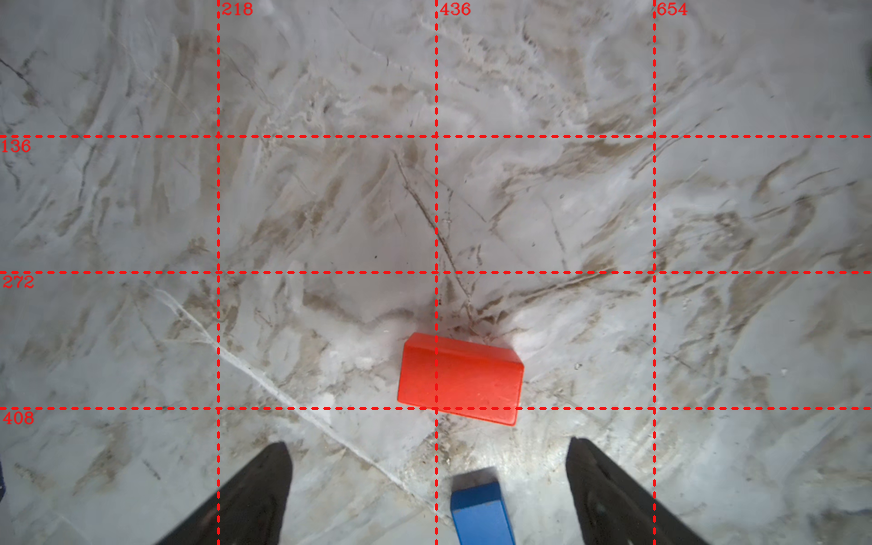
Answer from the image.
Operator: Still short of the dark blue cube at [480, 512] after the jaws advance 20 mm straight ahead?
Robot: yes
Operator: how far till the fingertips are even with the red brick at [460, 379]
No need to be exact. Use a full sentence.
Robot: Projected onto the approach axis, the distance from the fingertips to the red brick at [460, 379] comes to 57 mm.
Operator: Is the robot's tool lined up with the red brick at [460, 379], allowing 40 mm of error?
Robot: yes
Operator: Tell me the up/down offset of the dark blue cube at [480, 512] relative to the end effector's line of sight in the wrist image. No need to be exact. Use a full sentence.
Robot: The gripper's vertical error to the dark blue cube at [480, 512], expressed in its own frame, is 93 mm down.
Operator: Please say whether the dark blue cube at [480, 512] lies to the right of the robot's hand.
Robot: yes
